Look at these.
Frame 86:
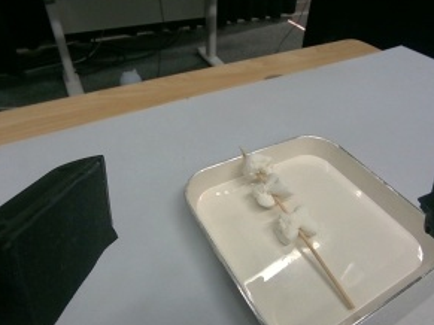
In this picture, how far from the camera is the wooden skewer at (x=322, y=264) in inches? About 8.4 in.
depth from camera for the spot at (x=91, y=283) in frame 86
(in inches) About 8.2 in.
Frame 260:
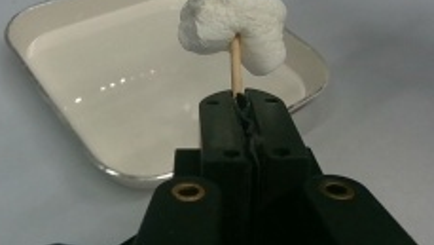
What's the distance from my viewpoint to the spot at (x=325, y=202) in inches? About 2.8 in.
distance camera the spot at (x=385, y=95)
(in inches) About 10.4 in.
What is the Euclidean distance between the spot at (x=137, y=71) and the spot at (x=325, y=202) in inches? About 7.5 in.
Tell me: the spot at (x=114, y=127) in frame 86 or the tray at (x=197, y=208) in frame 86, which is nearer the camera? The tray at (x=197, y=208) in frame 86.
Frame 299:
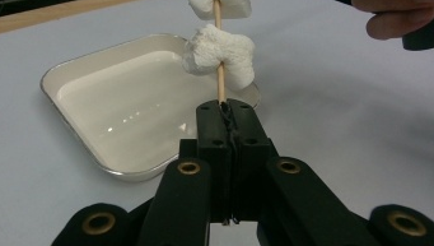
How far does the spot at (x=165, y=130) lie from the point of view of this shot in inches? About 8.7 in.
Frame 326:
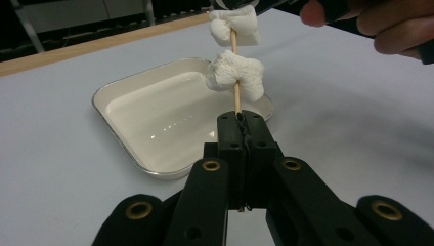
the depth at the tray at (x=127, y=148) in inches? About 7.2 in.
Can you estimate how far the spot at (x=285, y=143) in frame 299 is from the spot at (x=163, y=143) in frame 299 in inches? About 3.9 in.
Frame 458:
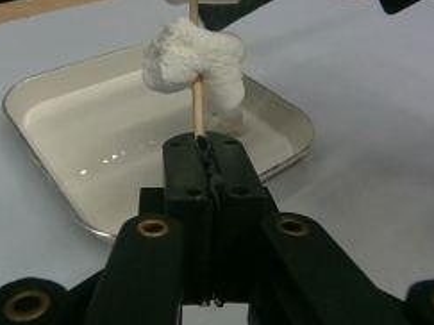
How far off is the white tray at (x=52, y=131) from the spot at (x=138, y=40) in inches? About 5.4 in.
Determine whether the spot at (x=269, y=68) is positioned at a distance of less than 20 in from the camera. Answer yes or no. Yes.
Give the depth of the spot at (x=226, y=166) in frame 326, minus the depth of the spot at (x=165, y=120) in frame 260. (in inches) -5.9 in.
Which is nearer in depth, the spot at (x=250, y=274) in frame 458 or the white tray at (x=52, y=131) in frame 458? The spot at (x=250, y=274) in frame 458.
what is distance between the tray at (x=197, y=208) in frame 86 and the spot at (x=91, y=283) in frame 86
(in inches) About 3.4 in.
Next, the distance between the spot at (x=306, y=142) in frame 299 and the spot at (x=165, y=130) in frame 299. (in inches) About 4.5 in.
